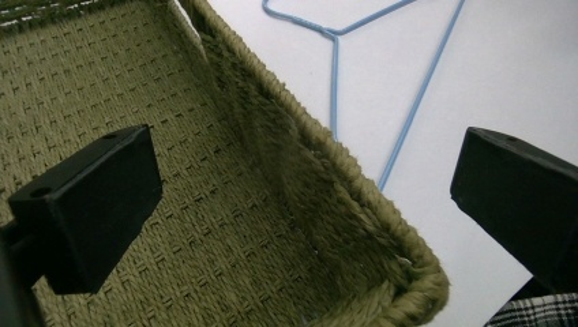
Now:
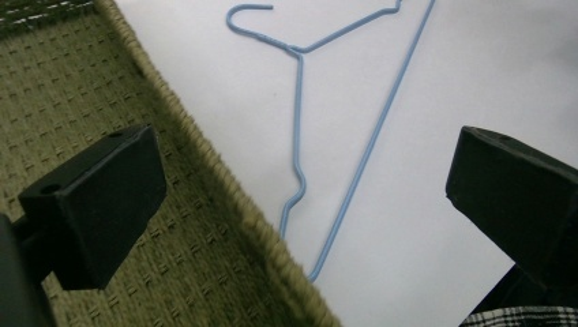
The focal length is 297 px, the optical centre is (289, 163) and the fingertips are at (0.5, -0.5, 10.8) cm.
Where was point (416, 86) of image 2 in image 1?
[454, 66]
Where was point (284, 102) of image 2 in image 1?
[320, 81]
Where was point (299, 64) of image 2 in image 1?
[335, 45]
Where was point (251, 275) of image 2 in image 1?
[292, 240]
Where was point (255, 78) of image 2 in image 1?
[291, 58]
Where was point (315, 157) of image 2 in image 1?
[351, 134]
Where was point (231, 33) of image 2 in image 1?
[267, 16]
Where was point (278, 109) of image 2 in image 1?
[315, 87]
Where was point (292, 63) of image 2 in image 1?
[327, 45]
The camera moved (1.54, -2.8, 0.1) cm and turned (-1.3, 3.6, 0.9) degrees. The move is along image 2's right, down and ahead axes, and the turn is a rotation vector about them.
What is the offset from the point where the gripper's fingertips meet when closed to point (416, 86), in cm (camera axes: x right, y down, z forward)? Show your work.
Match in image 1: (454, 66)
Lens distortion: small
Corrected for the turn = (454, 66) rotated by (1.3, -3.6, -0.9) degrees = (430, 59)
Parallax in y = 59 - 86 = -27 px
Pixels from centre = 59 - 163 = -104 px
Depth = (focal length × move down - pixels from centre × move ahead) / parallax = (297 × (-2.8) - (-104) × 0.1) / (-27) = (-831.6 - (-10.4)) / (-27) = -821.2 / (-27) = 30.4 cm
Right of the camera ≈ 13.1 cm
Down from the camera ≈ -8.0 cm
From the fingertips = (right, down, depth) - fingertips = (13.1, -8.0, 30.4) - (0.5, -0.5, 10.8) = (12.6, -7.5, 19.6) cm
Is that point where the fingertips would close? no
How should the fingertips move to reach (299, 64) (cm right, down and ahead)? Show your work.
Match in image 1: (335, 45)
Lens distortion: small
Corrected for the turn = (335, 45) rotated by (1.3, -3.6, -0.9) degrees = (314, 37)
Parallax in y = 37 - 64 = -27 px
Pixels from centre = 37 - 163 = -126 px
Depth = (focal length × move down - pixels from centre × move ahead) / parallax = (297 × (-2.8) - (-126) × 0.1) / (-27) = (-831.6 - (-12.6)) / (-27) = -819 / (-27) = 30.3 cm
Right of the camera = (x - centre x) × depth / focal length = (299 - 289) × 30.3 / 297 = 1.0 cm
Down from the camera = (y - centre y) × depth / focal length = (64 - 163) × 30.3 / 297 = -10.1 cm
From the fingertips = (right, down, depth) - fingertips = (1.0, -10.1, 30.3) - (0.5, -0.5, 10.8) = (0.5, -9.6, 19.5) cm
Is that point where the fingertips would close? no
